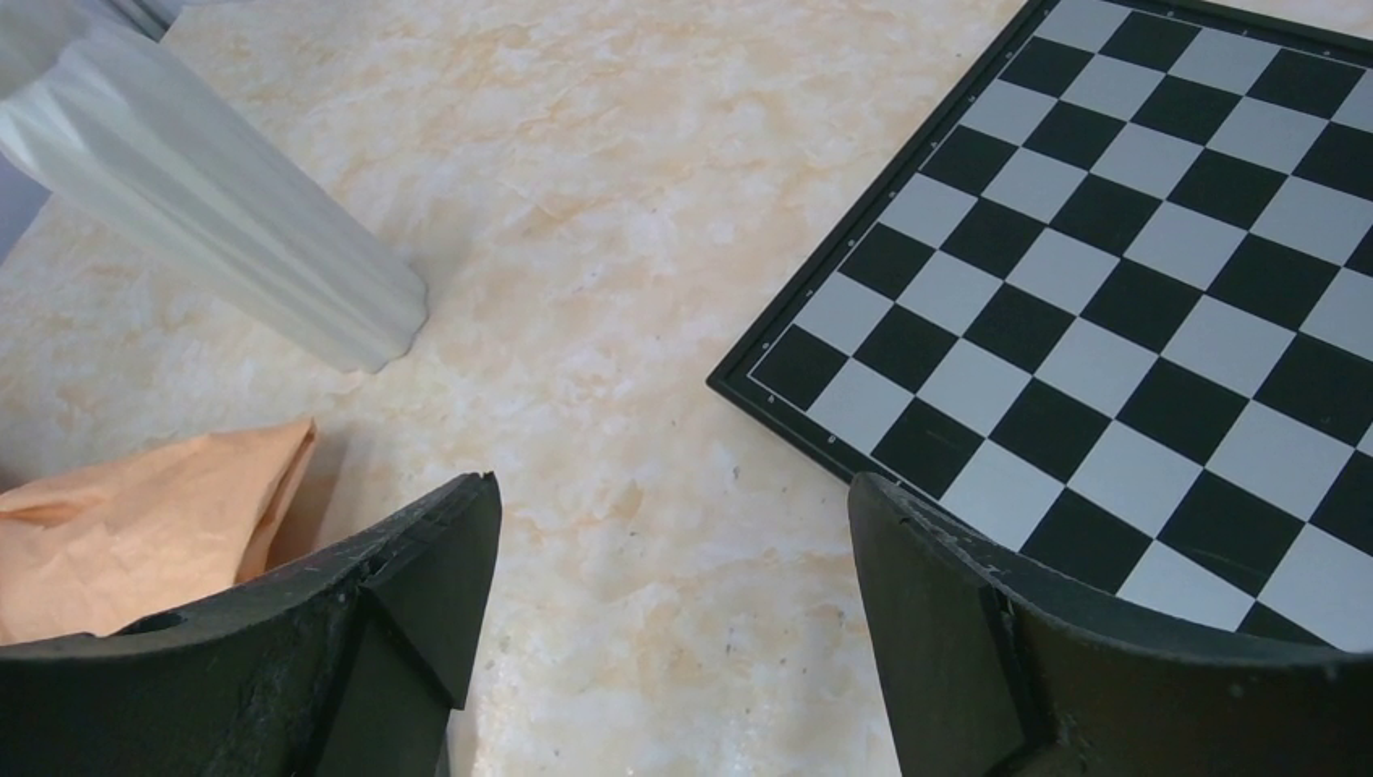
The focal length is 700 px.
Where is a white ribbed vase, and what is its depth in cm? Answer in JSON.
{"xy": [122, 133], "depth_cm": 28.4}
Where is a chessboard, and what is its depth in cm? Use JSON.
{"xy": [1061, 340], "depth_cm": 30.8}
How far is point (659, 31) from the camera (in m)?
0.505
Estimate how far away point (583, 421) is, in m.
0.387
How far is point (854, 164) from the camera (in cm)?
40.6
